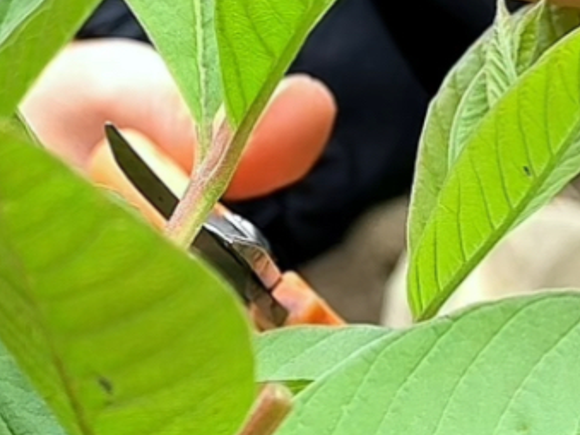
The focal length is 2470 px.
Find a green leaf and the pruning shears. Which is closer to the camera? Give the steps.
Green leaf: pixel (514, 415), depth ~ 33.8 cm
Pruning shears: pixel (218, 242), depth ~ 42.8 cm
Compare the depths: 33.8 < 42.8
Closer: green leaf
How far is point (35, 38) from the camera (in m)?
0.30
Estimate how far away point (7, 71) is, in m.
0.30
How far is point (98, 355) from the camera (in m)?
0.29
